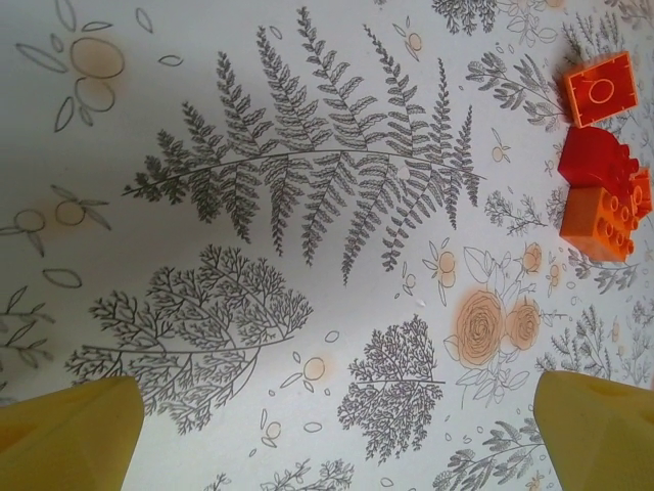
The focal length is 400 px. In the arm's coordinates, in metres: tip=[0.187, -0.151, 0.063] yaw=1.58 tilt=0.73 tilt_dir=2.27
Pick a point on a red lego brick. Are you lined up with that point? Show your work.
Red lego brick: pixel (600, 87)
Going straight down, the gripper lands at: (252, 346)
Gap right in the image ≈ 0.206 m
Gap up in the image ≈ 0.121 m
Image right, in the arm's axes = (cos(yaw), sin(yaw)) = (cos(1.58), sin(1.58)) = (-0.009, 1.000)
Image up, in the arm's axes = (-sin(yaw), cos(yaw)) = (-1.000, -0.009)
Move = gap right × image right + gap up × image up = 0.206 × (-0.009, 1.000) + 0.121 × (-1.000, -0.009) = (-0.123, 0.205) m
New position = tip + move = (0.187, -0.151) + (-0.123, 0.205) = (0.064, 0.054) m
Length of the move = √((-0.123)² + 0.205²) = 0.239 m
Lined up (within 0.02 m)? 0.239 ≥ 0.02, so no
